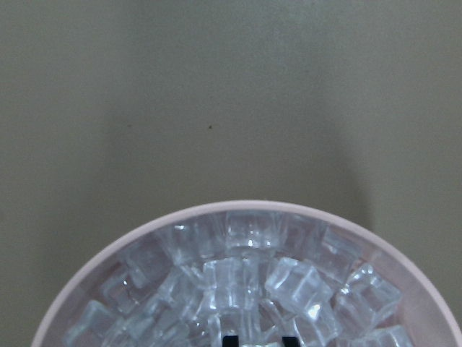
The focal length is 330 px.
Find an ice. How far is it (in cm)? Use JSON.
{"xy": [294, 283], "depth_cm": 16.8}
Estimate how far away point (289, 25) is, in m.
0.220
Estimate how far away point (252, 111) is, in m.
0.226
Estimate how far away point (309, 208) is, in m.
0.233
